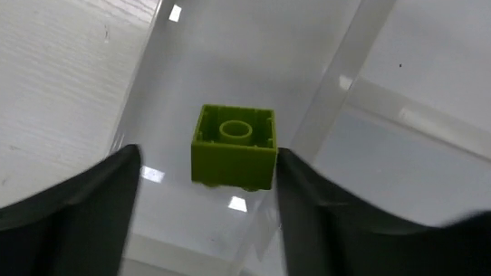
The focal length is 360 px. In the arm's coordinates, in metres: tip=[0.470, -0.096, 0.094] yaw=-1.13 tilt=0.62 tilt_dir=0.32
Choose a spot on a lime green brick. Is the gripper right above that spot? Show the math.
Lime green brick: at (235, 149)
Where the gripper would land: (203, 154)
Gap right in the image ≈ 0.011 m
Gap up in the image ≈ 0.007 m
Image right, in the arm's axes = (cos(yaw), sin(yaw)) = (cos(-1.13), sin(-1.13)) = (0.427, -0.904)
Image up, in the arm's axes = (-sin(yaw), cos(yaw)) = (0.904, 0.427)
Move = gap right × image right + gap up × image up = 0.011 × (0.427, -0.904) + 0.007 × (0.904, 0.427) = (0.011, -0.007) m
Goal = tip + move = (0.470, -0.096) + (0.011, -0.007) = (0.481, -0.103) m
Distance to move = √(0.011² + (-0.007)²) = 0.013 m
Lined up (within 0.02 m)? 0.013 < 0.02, so yes
